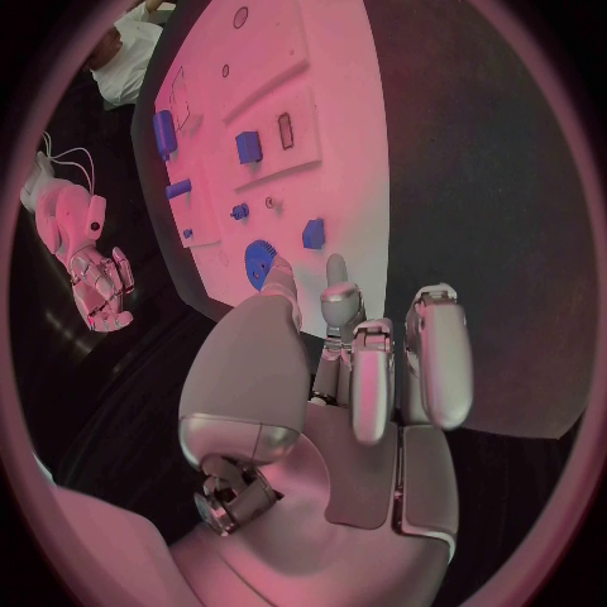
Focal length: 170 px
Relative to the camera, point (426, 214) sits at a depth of 102mm.
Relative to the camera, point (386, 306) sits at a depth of 153mm.
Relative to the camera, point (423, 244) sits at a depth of 113mm.
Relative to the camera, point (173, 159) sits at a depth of 212mm.
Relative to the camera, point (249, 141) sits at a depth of 121mm.
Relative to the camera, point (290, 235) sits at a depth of 173mm.
